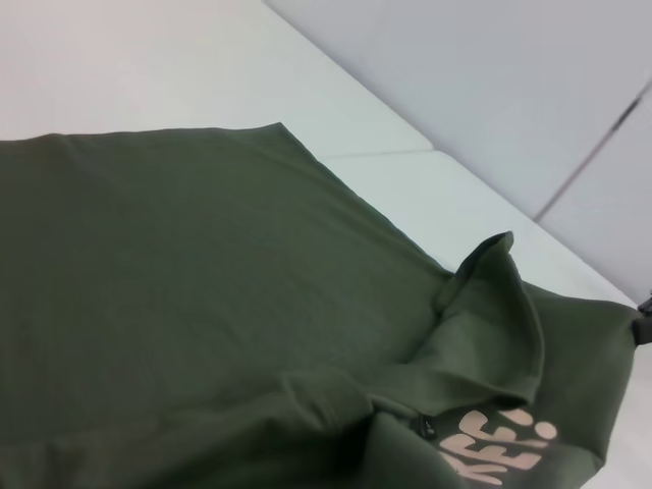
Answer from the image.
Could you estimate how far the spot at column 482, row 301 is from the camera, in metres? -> Somewhere near 0.518 metres.
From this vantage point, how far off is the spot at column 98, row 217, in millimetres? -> I'd say 412 millimetres.
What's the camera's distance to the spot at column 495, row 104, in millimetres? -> 893 millimetres or so.
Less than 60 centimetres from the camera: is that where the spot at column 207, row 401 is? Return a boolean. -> true
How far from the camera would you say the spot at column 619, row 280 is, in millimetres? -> I'd say 839 millimetres.
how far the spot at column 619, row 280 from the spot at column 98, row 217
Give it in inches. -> Around 27.5 inches.
